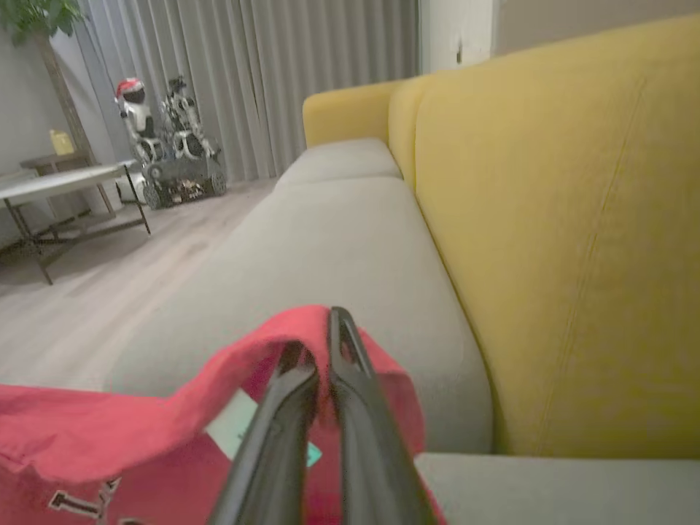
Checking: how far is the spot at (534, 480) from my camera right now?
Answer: around 28.4 centimeters
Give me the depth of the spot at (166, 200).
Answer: around 299.0 centimeters
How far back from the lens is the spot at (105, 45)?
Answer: around 324.4 centimeters
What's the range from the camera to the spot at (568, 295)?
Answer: around 35.2 centimeters
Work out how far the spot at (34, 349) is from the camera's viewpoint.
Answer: around 117.6 centimeters
